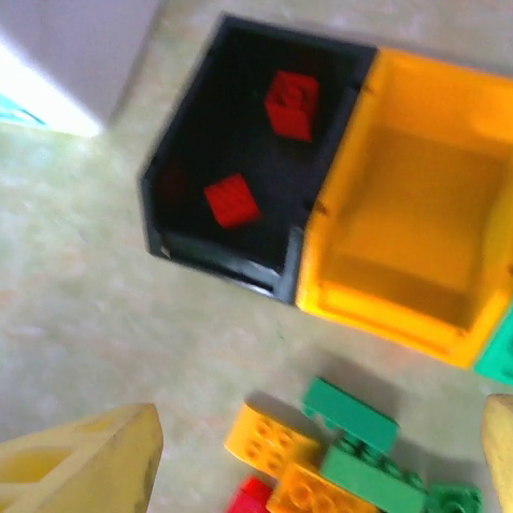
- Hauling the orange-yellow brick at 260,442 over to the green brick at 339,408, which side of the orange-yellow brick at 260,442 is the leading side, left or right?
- right
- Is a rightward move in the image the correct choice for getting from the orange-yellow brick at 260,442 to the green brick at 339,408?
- yes
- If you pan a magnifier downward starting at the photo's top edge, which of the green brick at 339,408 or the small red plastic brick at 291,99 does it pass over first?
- the small red plastic brick
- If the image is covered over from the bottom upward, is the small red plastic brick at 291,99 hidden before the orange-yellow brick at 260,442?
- no
